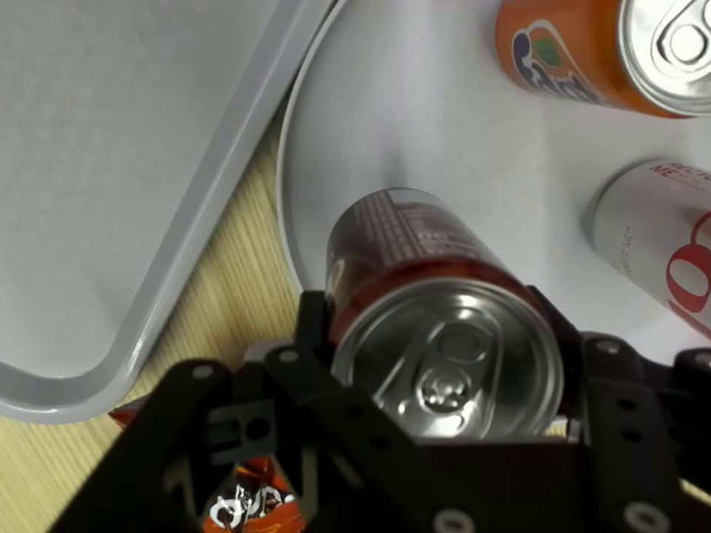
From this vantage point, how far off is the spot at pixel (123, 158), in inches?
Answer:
9.7
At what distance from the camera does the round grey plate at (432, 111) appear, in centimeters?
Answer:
24.9
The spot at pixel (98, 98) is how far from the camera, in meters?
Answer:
0.236
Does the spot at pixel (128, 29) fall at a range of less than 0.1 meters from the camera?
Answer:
no
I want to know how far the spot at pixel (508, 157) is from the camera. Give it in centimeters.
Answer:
26.0
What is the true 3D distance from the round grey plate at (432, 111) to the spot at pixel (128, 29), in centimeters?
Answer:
13.8
